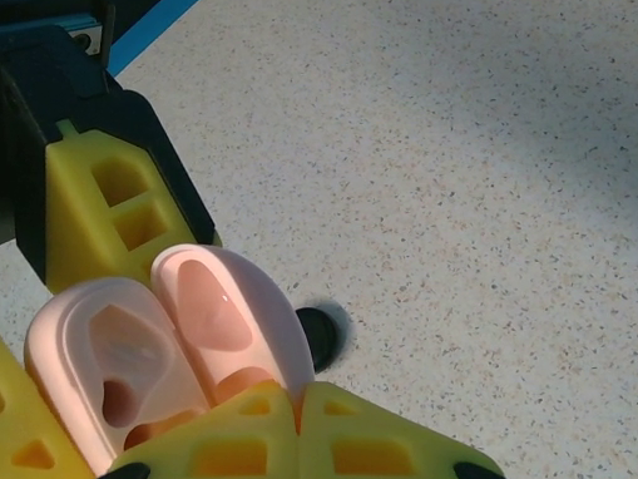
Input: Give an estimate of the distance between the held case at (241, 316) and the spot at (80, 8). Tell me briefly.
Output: It's about 89 millimetres.
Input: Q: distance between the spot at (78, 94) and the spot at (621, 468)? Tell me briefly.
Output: Just about 329 millimetres.
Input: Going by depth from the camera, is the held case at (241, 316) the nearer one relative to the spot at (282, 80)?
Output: yes
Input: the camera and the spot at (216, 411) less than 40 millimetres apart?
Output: no
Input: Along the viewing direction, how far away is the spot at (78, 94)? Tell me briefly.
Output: Looks like 99 millimetres.
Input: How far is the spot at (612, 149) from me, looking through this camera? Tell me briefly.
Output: The spot at (612, 149) sits about 360 millimetres away.
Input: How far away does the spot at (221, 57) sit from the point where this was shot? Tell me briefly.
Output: 545 millimetres, roughly.
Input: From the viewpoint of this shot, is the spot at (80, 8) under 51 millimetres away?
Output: no
